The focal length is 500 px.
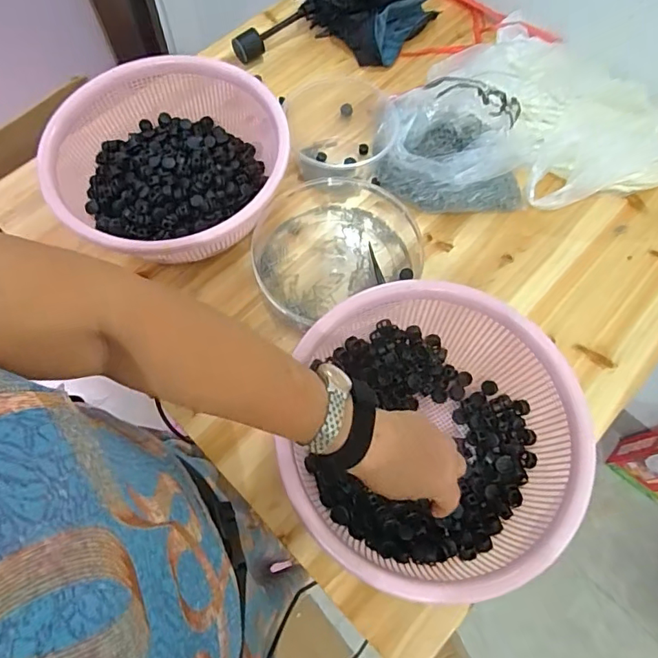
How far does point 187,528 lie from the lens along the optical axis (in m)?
0.317

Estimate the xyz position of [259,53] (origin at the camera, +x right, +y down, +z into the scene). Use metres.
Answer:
(-0.107, -0.424, 0.757)

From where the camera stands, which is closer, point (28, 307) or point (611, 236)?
point (28, 307)

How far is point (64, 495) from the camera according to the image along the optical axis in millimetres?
192

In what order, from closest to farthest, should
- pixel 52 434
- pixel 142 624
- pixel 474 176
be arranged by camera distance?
1. pixel 52 434
2. pixel 142 624
3. pixel 474 176

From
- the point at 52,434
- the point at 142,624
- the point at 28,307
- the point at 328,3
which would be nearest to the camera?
the point at 52,434

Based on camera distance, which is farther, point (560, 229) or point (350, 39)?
point (350, 39)

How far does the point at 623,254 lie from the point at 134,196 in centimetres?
61.9

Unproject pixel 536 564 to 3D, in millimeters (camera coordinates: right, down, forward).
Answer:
(168, 191, 412)

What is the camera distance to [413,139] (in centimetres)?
67.9

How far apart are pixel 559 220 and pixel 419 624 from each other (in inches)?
19.94

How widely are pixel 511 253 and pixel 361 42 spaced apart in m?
0.416

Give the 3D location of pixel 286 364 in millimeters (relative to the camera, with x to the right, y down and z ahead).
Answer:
(-30, 25, 352)

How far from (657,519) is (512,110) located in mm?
1116

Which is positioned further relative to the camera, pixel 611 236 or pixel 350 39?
pixel 350 39

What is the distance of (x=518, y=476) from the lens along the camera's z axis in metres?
0.499

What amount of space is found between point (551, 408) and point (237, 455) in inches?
13.10

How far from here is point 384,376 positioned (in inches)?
21.49

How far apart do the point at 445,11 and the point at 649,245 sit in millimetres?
491

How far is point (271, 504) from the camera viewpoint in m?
0.516

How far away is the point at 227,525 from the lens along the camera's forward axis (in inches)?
15.79

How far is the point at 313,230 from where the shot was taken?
0.646 m

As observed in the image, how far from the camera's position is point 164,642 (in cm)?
23.8
